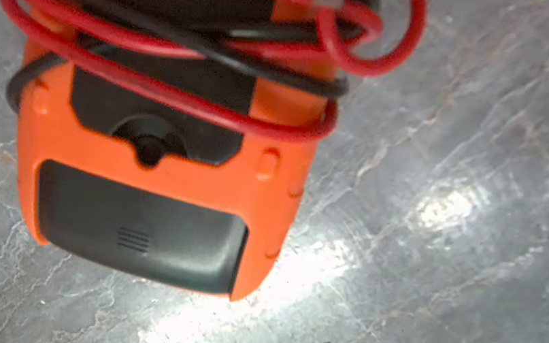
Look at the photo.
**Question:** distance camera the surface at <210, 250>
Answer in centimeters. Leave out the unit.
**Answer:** 11.6

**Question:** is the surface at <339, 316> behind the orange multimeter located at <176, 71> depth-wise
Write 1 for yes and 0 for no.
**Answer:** 1

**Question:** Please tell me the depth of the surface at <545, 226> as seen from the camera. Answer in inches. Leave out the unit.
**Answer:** 6.7

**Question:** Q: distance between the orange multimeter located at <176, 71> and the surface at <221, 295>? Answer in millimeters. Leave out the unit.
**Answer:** 59

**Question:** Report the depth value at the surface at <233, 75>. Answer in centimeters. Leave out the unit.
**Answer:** 10.0

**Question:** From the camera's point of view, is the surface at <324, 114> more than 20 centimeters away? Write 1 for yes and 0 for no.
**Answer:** 0

